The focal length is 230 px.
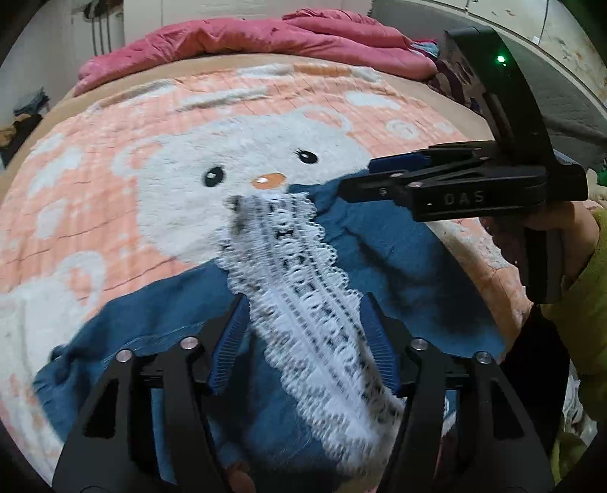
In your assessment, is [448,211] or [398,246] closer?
[448,211]

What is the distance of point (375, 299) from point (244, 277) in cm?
8.1

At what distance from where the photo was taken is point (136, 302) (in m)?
0.12

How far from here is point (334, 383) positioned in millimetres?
114

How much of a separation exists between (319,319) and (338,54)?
0.96 m

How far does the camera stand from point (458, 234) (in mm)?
230

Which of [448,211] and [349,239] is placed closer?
[448,211]

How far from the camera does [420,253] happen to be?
0.605 ft

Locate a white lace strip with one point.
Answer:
(303, 288)

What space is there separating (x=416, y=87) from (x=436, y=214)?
3.023 ft

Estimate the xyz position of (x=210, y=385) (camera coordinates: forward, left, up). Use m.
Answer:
(0.060, 0.029, -0.045)

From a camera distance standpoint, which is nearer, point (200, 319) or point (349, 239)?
point (200, 319)

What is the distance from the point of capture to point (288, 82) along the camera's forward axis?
406mm

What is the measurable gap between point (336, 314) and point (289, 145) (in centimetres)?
22.4

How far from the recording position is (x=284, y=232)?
0.524 feet

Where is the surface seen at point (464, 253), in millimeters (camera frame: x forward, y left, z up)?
(215, -178, -11)

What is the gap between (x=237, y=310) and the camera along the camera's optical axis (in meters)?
0.10

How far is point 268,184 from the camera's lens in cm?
23.4
